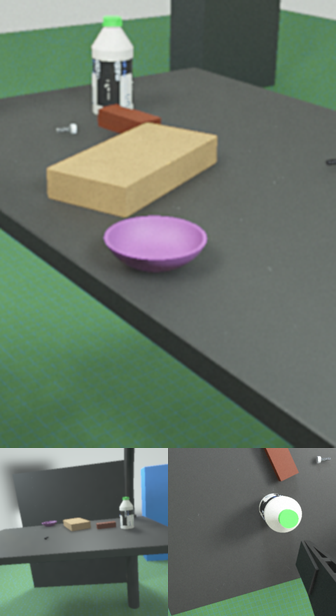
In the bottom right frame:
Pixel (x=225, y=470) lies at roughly 49.9 centimetres from the camera.
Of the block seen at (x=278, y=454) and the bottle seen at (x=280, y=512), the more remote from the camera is the block.
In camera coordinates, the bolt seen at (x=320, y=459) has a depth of 49.4 centimetres.
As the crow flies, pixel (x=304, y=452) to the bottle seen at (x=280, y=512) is 19.8 centimetres.
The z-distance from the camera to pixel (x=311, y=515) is 53.4 centimetres.
